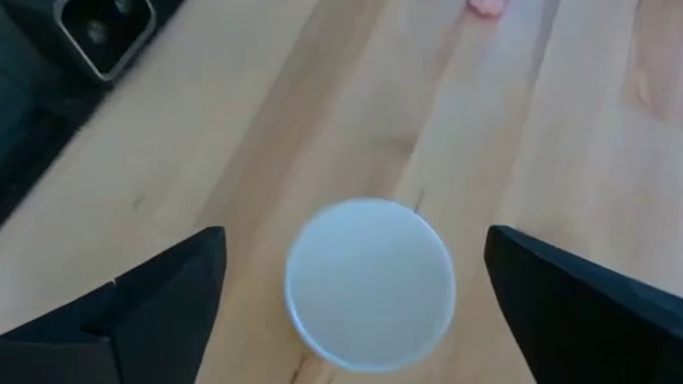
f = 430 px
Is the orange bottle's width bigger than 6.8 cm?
no
